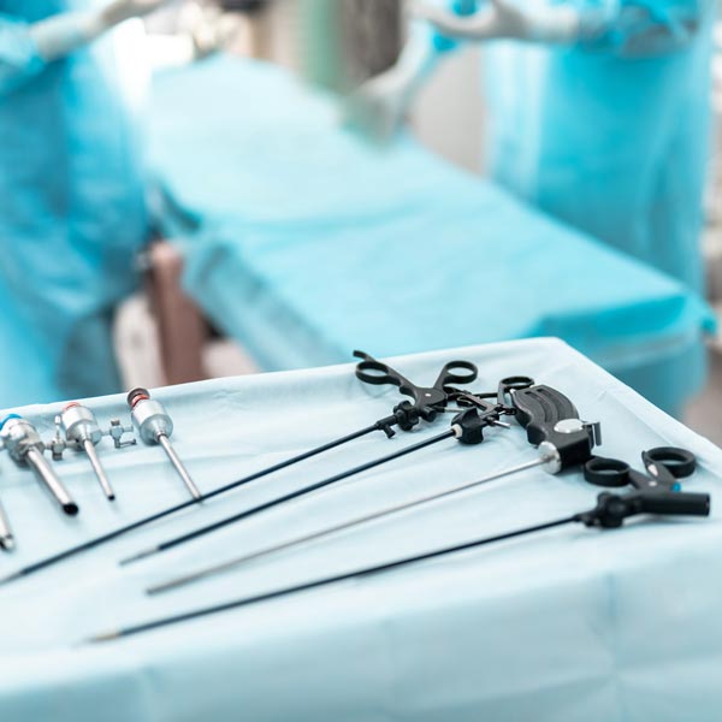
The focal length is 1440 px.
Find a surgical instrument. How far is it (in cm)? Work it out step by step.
Location: (589, 520)
Edge pixels: (88, 640), (704, 496)
Size in pixels = √((704 - 88)² + (640 - 496)²) = 633 px
Real size ≈ 41.2 cm
Distance = focal length × real size / size in pixels = 1440 × 41.2 / 633 = 93.7 cm
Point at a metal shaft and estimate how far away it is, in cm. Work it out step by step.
Location: (330, 579)
Edge pixels: (88, 640), (579, 518)
Size in pixels = √((579 - 88)² + (640 - 518)²) = 506 px
Real size ≈ 31.8 cm
Distance = focal length × real size / size in pixels = 1440 × 31.8 / 506 = 90.5 cm
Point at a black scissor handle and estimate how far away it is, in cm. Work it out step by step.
Location: (378, 372)
Edge pixels: (354, 355), (412, 385)
Size in pixels = √((412 - 354)² + (385 - 355)²) = 65 px
Real size ≈ 5.2 cm
Distance = focal length × real size / size in pixels = 1440 × 5.2 / 65 = 115.2 cm
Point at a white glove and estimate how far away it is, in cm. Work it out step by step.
Location: (391, 92)
Edge pixels: (360, 129), (430, 43)
Size in pixels = √((430 - 360)² + (129 - 43)²) = 111 px
Real size ≈ 18.4 cm
Distance = focal length × real size / size in pixels = 1440 × 18.4 / 111 = 238.7 cm
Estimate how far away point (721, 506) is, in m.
0.963
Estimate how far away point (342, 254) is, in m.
1.972
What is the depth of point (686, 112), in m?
2.177
